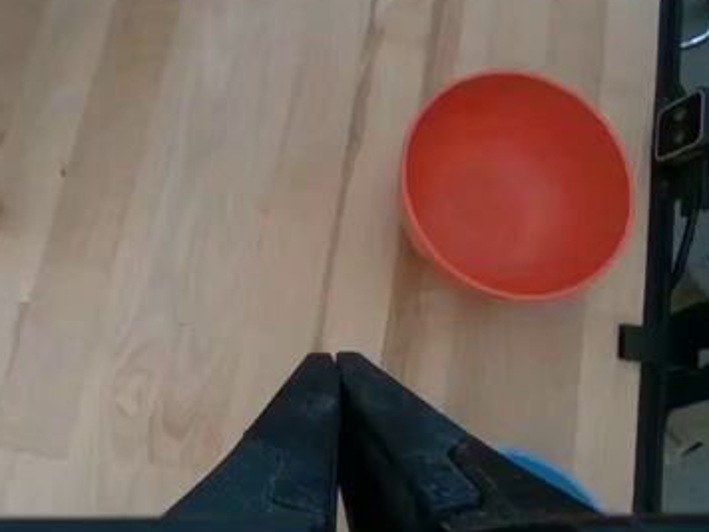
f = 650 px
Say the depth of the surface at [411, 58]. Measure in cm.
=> The camera is separated from the surface at [411, 58] by 49.7 cm.
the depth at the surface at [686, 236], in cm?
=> The camera is separated from the surface at [686, 236] by 49.3 cm.
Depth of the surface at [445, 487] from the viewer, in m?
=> The camera sees the surface at [445, 487] at a depth of 0.062 m.
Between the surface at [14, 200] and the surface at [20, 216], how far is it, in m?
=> Going straight from the surface at [20, 216] to the surface at [14, 200] covers 0.012 m.
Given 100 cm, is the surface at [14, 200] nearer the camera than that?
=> yep
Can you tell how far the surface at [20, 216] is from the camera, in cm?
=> The surface at [20, 216] sits 40.8 cm from the camera.
